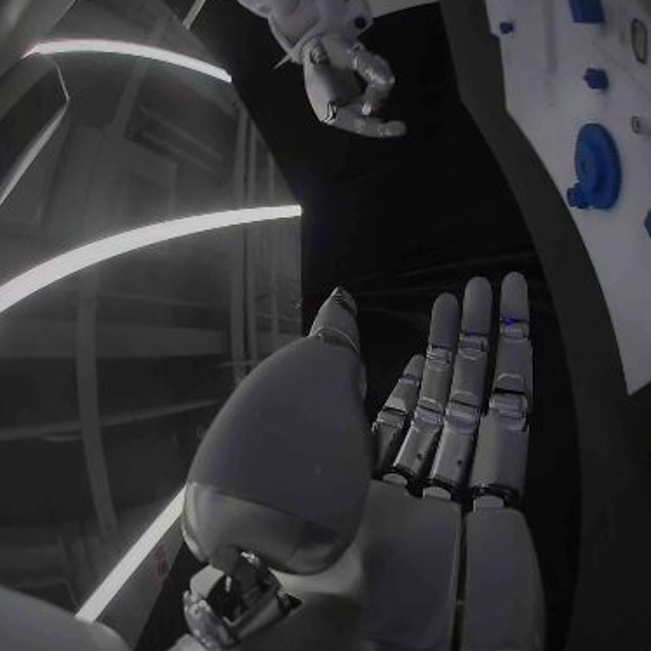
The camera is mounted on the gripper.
Q: Distance of point (x=213, y=355) from the lens (feet)?
A: 6.8 ft.
Q: Depth to point (x=138, y=326), please. Answer in feet.
A: 5.2 ft.
Q: How much farther than point (x=315, y=293) is point (x=162, y=213) from the camera (feet)?
A: 1.4 ft.
